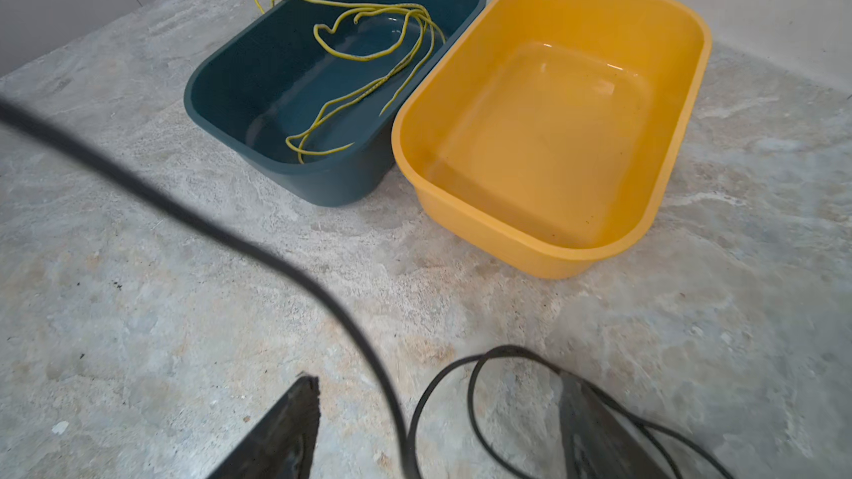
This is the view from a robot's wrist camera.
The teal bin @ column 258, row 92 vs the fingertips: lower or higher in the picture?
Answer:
Higher.
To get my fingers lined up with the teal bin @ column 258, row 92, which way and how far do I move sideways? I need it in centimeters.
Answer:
15.8 cm left.
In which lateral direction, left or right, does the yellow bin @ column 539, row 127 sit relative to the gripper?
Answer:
Right.
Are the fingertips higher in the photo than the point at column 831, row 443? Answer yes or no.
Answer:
Yes.
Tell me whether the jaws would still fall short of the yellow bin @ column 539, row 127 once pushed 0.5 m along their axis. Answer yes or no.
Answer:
No.
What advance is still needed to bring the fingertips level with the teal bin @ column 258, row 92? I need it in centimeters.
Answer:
25.9 cm.
